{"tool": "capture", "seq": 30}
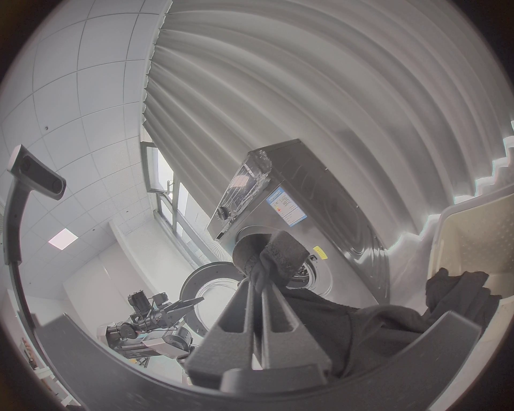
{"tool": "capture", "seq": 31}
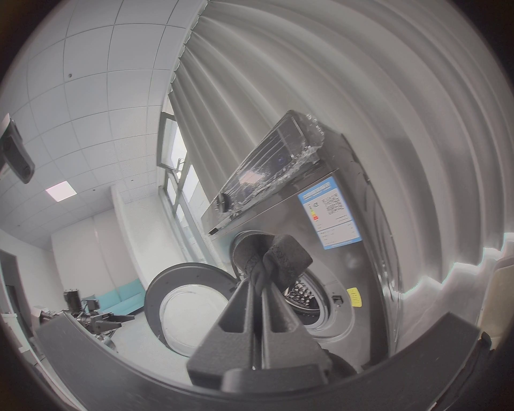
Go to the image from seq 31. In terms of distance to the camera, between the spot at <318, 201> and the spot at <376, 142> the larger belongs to the spot at <376, 142>.
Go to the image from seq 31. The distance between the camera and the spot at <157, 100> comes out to 1.463 metres.
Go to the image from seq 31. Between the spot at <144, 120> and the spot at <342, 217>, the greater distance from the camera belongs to the spot at <144, 120>.
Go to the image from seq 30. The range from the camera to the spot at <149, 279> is 2.496 metres.
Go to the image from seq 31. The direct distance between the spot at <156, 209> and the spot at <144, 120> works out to 2.553 metres.
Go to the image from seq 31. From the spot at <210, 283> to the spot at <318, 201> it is 0.498 metres.
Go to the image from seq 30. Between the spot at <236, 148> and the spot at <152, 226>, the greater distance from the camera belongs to the spot at <152, 226>.
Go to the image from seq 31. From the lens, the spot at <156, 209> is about 3.412 metres away.
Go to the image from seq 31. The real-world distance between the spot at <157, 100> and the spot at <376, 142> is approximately 2.577 metres.
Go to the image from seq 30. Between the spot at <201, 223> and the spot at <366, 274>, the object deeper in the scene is the spot at <201, 223>.
